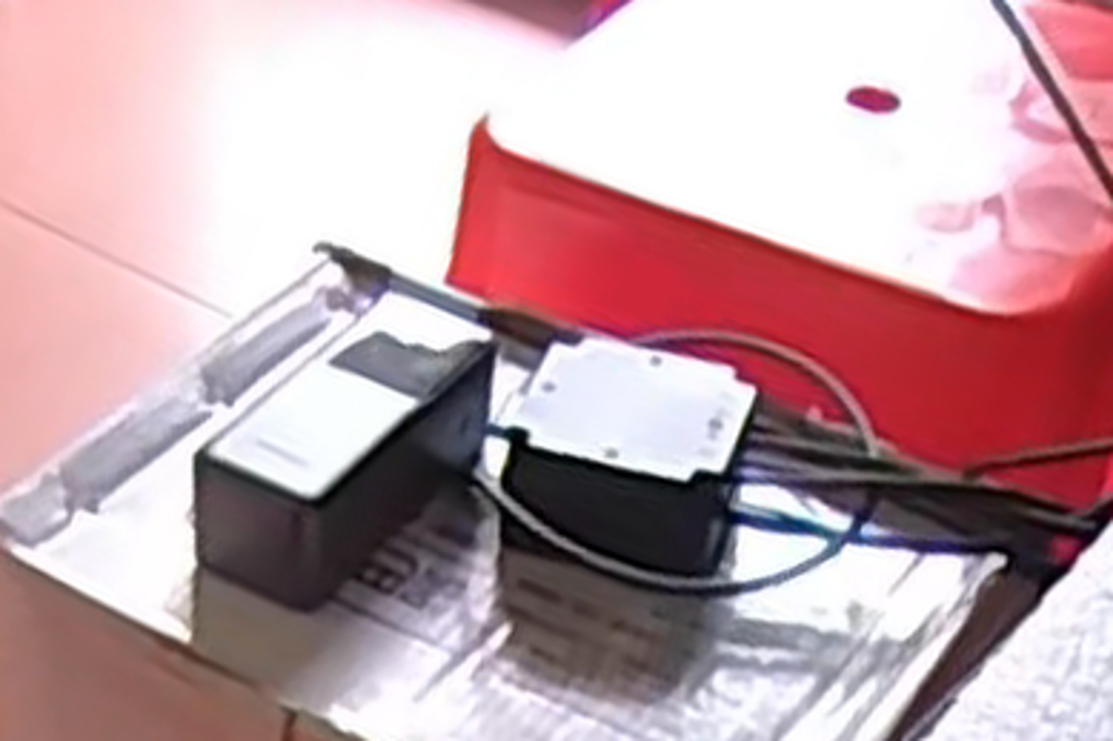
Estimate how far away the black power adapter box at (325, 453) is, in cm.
78.8
